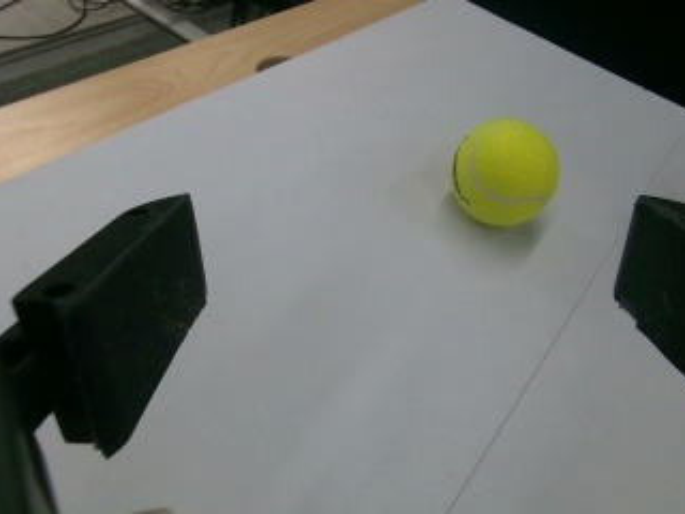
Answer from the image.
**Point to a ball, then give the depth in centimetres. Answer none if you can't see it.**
(x=506, y=170), 26.0 centimetres

